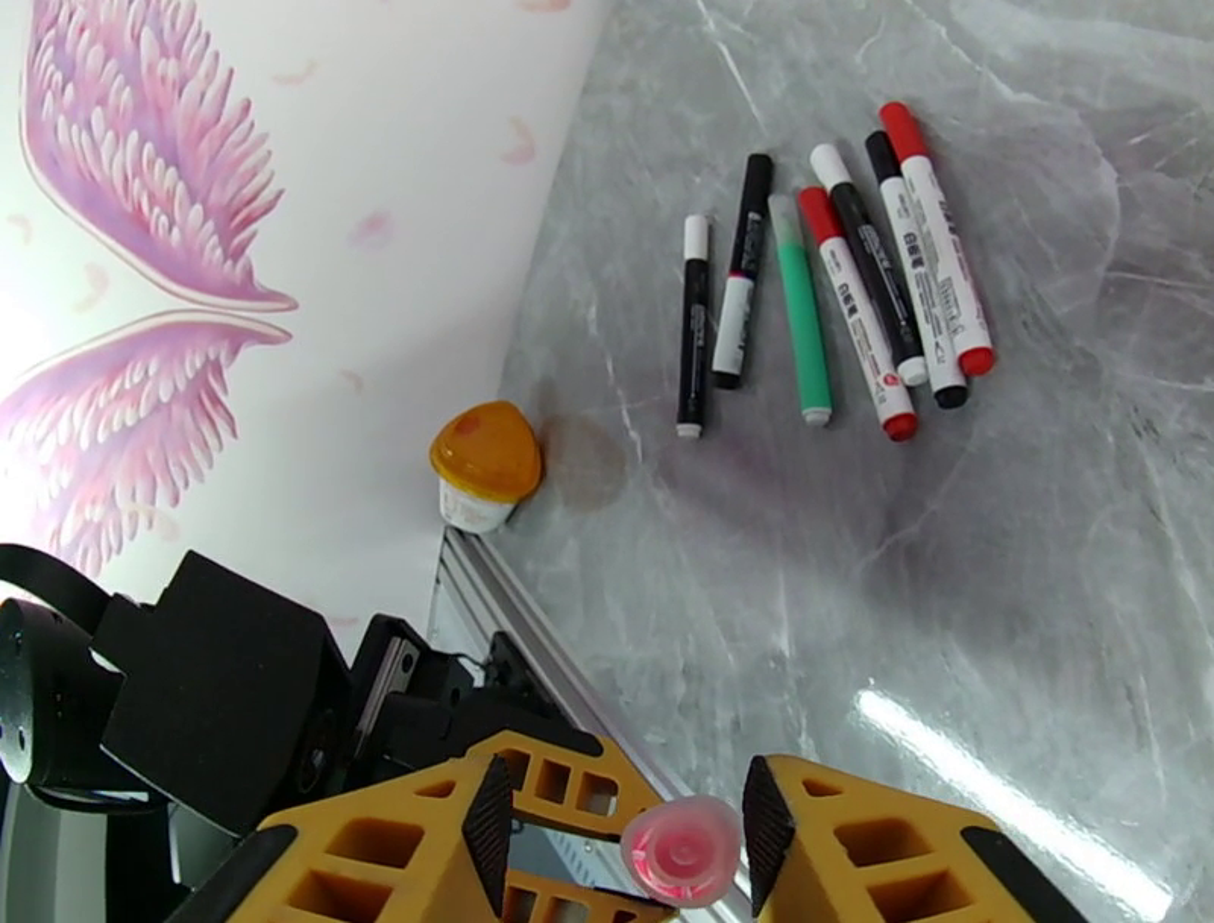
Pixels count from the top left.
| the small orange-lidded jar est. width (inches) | 3.5 |
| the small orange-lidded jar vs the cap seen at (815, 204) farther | small orange-lidded jar |
